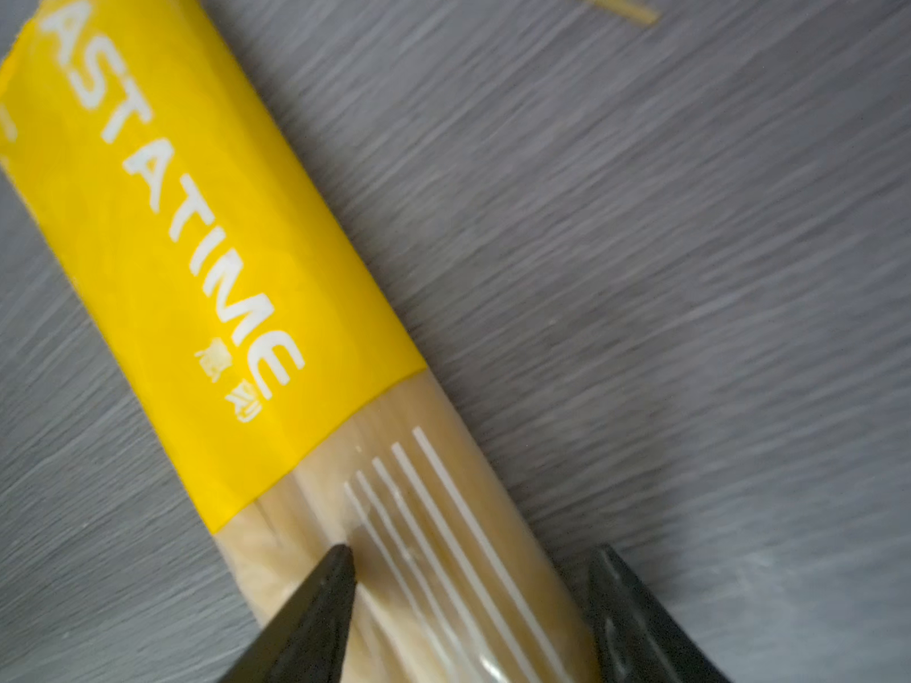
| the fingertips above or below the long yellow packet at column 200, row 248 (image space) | below |
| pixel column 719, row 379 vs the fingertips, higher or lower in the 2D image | higher |
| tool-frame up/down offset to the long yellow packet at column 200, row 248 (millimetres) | 65 up |
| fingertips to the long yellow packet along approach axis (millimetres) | 34 |
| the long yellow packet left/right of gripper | left |
